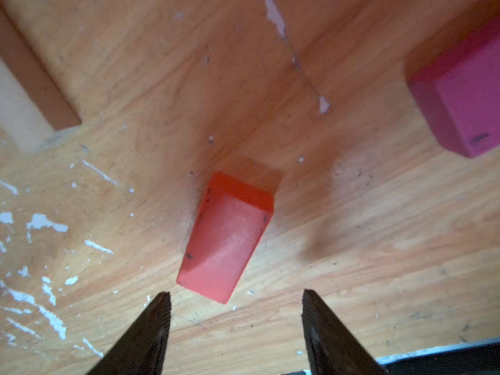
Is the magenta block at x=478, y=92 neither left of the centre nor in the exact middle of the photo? Yes.
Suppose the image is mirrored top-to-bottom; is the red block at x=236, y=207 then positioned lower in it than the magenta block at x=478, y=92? No.
